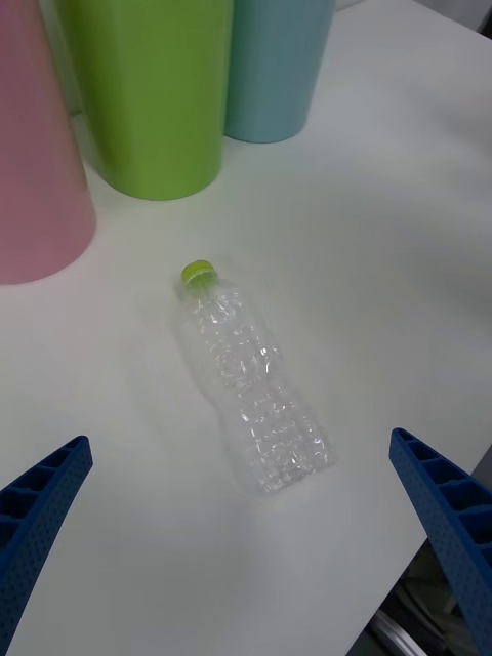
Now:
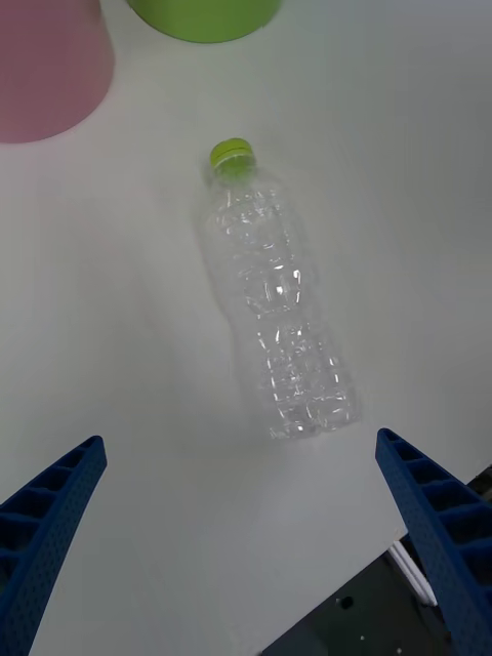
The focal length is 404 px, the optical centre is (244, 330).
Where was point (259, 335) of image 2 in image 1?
[241, 404]
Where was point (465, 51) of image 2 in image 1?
[352, 187]
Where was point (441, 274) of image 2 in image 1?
[373, 335]
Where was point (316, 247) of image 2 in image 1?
[274, 330]
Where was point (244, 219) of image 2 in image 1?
[214, 320]
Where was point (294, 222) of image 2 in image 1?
[254, 314]
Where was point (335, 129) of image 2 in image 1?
[272, 246]
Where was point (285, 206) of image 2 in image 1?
[244, 303]
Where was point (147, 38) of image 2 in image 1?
[122, 203]
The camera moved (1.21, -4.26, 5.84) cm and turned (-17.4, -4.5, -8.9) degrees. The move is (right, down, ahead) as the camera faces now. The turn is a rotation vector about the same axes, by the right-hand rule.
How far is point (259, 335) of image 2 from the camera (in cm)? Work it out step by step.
In image 1: (241, 404)
Lens distortion: small
Without the rotation = (241, 404) rotated by (17.4, 4.5, 8.9) degrees = (271, 282)
Parallax in y = 282 − 335 = -53 px
Pixels from centre = 282 − 330 = -48 px
Depth = (focal length × move down − pixels from centre × move ahead) / parallax = (404 × (-4.26) − (-48) × 5.84) / (-53) = (-1721.04 − (-280.32)) / (-53) = -1440.72 / (-53) = 27.2 cm
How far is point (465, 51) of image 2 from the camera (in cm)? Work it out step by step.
In image 1: (352, 187)
Lens distortion: small
Without the rotation = (352, 187) rotated by (17.4, 4.5, 8.9) degrees = (445, 47)
Parallax in x = 445 − 465 = -20 px
Pixels from centre = 445 − 244 = 201 px
Depth = (focal length × move right − pixels from centre × move ahead) / parallax = (404 × 1.21 − 201 × 5.84) / (-20) = (488.84 − 1173.84) / (-20) = -685 / (-20) = 34.2 cm
